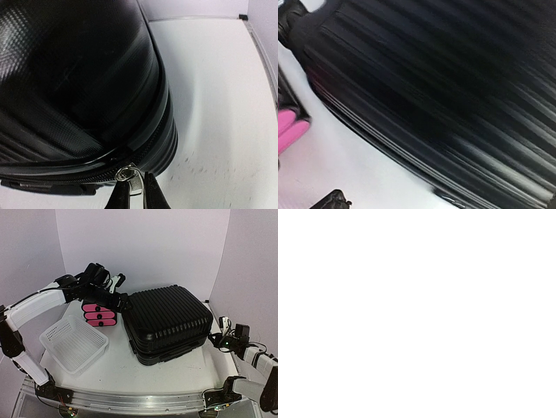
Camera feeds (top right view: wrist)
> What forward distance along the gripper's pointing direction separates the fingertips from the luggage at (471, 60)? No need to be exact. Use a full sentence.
Moving straight along its axis, the tool tip reaches the level of the luggage at (471, 60) after 13 centimeters.
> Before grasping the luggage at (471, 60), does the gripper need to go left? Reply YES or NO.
NO
